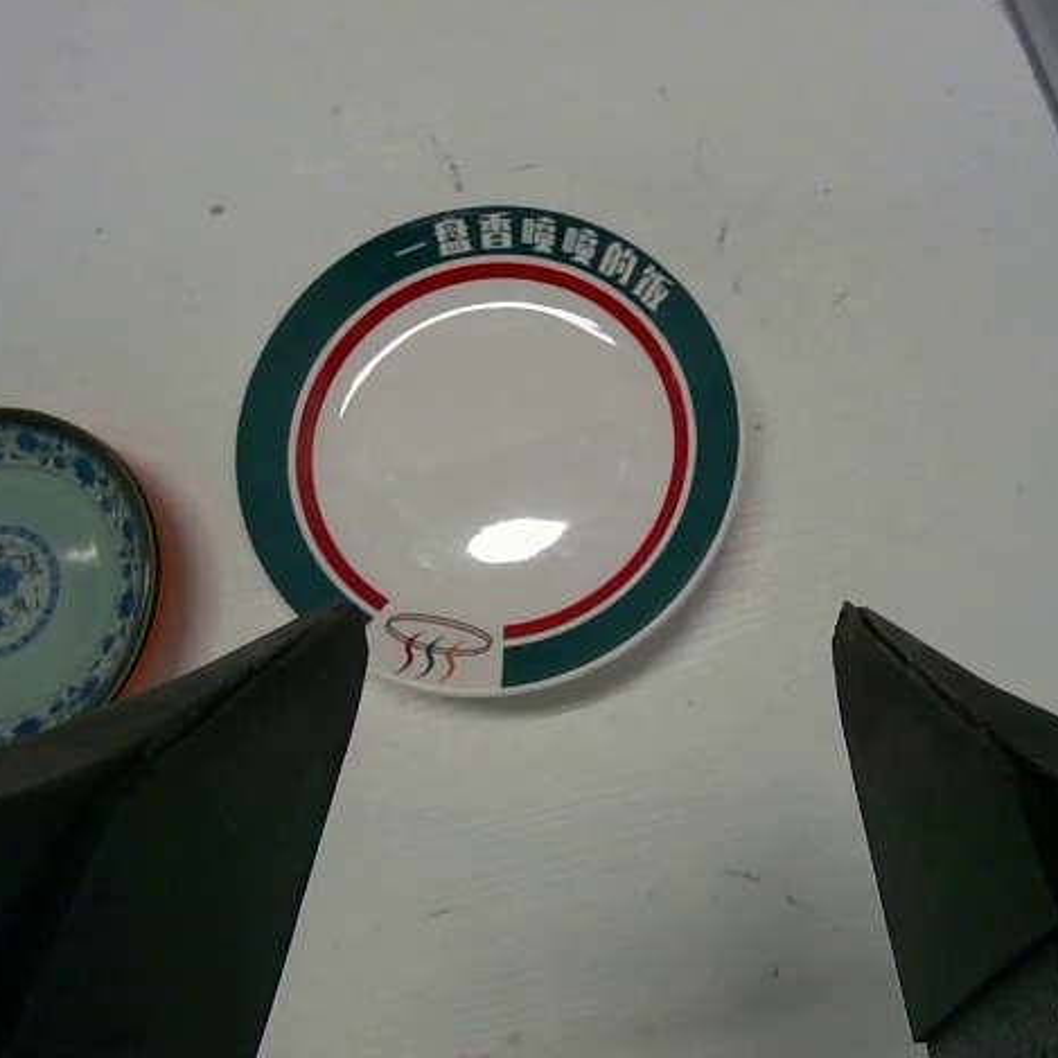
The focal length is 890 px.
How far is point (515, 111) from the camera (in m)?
0.41
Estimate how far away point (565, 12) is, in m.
0.42
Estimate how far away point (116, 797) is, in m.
0.08
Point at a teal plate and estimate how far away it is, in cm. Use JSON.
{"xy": [34, 540], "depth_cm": 35.4}
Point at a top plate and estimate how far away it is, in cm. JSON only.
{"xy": [490, 447], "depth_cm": 36.1}
